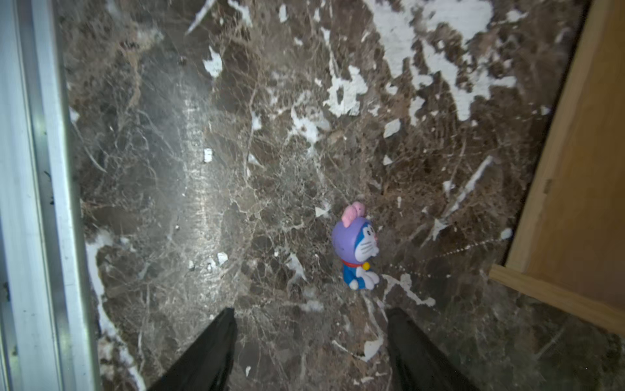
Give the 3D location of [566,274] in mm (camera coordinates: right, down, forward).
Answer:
(182, 52, 155)

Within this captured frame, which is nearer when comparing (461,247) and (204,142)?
(204,142)

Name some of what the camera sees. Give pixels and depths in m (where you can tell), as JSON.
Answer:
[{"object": "purple-hooded figurine", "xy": [356, 252], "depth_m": 0.131}, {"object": "shelves", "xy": [571, 163]}]

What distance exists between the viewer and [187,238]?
0.146 m

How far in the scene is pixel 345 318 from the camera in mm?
159

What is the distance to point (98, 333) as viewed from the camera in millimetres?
142

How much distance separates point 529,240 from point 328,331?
15.4 cm

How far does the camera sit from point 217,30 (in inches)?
5.65

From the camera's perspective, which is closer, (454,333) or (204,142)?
(204,142)

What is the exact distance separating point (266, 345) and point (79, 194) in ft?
0.500

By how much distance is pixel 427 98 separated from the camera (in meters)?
0.161

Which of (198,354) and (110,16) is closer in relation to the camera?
(198,354)

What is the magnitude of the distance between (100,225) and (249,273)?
99 millimetres

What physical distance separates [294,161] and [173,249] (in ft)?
0.319

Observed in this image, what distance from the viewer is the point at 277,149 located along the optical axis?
5.91 inches

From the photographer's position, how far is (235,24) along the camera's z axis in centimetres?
14.4

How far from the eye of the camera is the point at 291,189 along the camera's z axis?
0.152 metres

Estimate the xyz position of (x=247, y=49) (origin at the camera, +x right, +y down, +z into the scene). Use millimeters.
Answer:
(-42, -92, 146)
